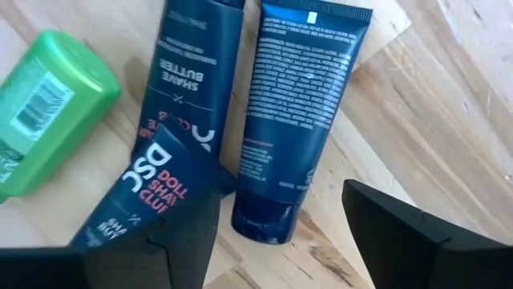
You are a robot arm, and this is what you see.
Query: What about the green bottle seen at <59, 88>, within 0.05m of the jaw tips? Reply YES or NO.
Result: NO.
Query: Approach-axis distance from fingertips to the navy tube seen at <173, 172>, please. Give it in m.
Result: Approximately 0.012m.
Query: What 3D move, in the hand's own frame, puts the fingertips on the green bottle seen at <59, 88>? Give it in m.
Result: Left 0.095m, up 0.040m and forward 0.012m.
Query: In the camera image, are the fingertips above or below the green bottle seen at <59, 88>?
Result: Below.
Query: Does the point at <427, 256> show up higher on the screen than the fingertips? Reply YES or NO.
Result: NO.
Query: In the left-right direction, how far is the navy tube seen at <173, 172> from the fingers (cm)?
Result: Left 5.1cm.
